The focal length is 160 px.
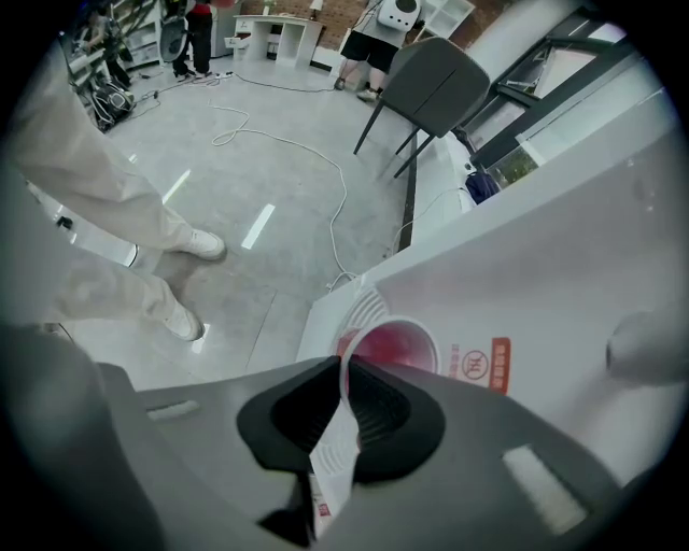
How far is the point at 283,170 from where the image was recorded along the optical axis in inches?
27.41

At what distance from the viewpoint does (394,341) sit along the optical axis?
12.6 cm

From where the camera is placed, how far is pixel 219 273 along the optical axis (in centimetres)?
50.1

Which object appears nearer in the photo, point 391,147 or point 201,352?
point 201,352

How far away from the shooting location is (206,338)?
43.5cm

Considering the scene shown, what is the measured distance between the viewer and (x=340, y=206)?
763 millimetres

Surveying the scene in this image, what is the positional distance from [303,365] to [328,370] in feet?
0.054

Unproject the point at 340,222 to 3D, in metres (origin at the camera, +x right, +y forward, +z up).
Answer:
(-0.014, 0.740, 0.255)

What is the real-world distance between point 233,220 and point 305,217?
302 mm

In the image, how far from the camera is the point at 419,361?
114 millimetres

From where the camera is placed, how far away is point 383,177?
0.951 m

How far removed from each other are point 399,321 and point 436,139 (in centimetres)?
135.7

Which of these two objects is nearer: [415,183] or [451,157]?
[451,157]

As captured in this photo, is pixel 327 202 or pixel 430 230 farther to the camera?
pixel 327 202

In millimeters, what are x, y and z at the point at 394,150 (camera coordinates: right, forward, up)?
(420, 1111, 1046)

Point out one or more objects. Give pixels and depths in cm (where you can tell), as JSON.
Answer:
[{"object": "loose cable", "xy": [280, 140]}, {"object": "red label", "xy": [470, 364]}, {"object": "pink paper cup", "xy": [394, 347], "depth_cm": 12.7}, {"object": "grey chair", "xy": [432, 80]}]

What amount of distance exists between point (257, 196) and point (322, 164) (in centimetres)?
41.4

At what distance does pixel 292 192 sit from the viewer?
686 mm
